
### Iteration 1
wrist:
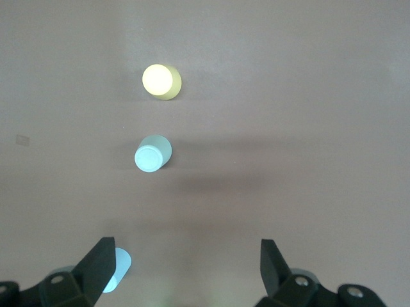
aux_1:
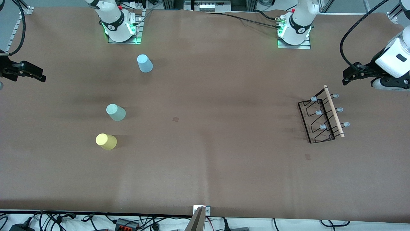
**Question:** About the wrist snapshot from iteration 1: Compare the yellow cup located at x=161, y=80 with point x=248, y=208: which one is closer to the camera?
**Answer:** The yellow cup located at x=161, y=80.

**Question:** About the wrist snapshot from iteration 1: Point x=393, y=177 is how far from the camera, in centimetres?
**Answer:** 59 centimeters.


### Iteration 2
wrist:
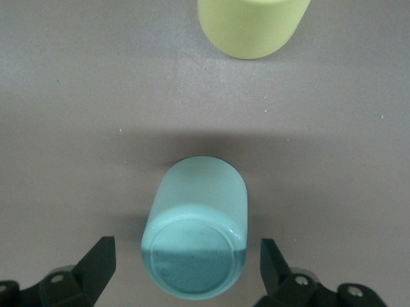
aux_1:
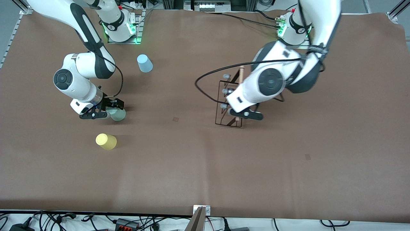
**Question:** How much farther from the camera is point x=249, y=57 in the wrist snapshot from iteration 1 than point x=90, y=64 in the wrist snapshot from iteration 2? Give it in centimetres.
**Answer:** 34 centimeters.

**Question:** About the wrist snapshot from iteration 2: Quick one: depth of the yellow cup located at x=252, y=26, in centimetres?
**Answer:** 13 centimeters.

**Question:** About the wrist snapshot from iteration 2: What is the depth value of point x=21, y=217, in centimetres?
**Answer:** 22 centimeters.

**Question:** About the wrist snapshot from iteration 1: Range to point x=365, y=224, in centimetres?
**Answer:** 62 centimeters.

